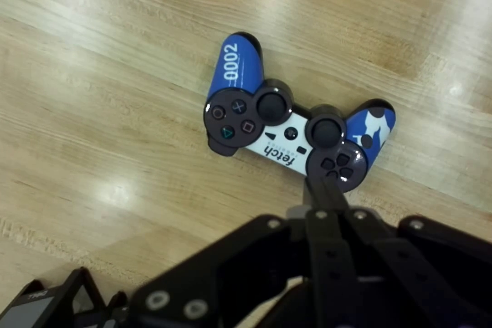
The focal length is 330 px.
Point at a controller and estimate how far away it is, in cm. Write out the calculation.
Position in the image: (327, 145)
Opposite edges: (211, 82), (372, 162)
Size in the image = sqrt((372 - 211)**2 + (162 - 82)**2) = 180 px
Real size ~ 13.9 cm
Distance from the camera = focal length * real size / size in the image = 330 * 13.9 / 180 = 25.5 cm
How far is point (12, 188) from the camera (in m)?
0.334
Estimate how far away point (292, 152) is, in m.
0.268
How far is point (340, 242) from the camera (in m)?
0.101
